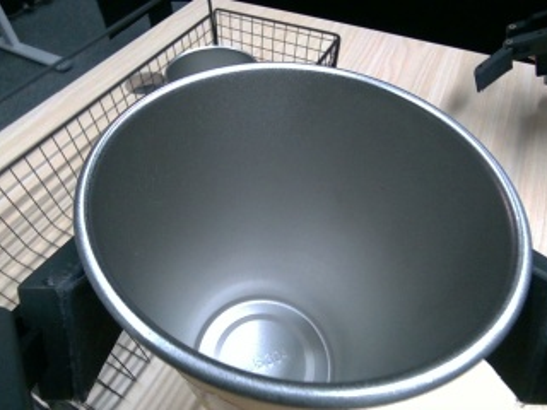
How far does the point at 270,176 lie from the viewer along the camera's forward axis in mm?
109

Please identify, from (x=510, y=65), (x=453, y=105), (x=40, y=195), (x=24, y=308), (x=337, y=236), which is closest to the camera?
(x=24, y=308)

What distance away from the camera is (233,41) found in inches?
19.83

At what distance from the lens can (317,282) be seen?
13.6 cm

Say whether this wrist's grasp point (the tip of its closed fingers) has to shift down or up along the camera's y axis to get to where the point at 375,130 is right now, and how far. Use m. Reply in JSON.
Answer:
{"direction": "up", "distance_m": 0.025}

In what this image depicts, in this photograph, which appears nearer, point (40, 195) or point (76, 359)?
point (76, 359)

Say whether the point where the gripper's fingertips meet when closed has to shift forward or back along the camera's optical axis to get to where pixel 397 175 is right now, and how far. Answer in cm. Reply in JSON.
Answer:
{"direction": "back", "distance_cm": 2.3}

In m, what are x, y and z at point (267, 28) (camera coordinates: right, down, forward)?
(-0.009, -0.254, 0.531)

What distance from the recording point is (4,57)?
67.62 inches

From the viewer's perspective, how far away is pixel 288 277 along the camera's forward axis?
0.14 m

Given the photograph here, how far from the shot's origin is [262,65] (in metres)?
0.09

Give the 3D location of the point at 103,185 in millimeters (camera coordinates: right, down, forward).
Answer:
(-30, -3, 64)

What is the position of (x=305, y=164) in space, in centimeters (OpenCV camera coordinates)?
(0.9, -1.1, 10.4)

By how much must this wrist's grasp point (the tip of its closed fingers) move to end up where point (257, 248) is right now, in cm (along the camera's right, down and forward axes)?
(-0.9, 0.8, 2.2)

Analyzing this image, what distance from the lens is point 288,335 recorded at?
0.464ft

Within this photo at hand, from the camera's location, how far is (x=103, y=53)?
172.5 cm

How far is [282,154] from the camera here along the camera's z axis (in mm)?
102

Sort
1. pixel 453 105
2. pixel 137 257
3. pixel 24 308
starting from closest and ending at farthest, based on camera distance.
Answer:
pixel 24 308, pixel 137 257, pixel 453 105

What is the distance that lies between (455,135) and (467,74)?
1.489 feet

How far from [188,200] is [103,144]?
0.04 meters

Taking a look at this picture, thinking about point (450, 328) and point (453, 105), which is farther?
point (453, 105)

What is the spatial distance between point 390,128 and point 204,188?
0.05m

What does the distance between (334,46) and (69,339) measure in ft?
1.16

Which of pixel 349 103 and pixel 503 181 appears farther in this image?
pixel 349 103

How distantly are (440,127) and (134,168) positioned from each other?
0.06m

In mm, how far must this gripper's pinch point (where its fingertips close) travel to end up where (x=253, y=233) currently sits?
19

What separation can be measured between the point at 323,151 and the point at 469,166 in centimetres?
3.7
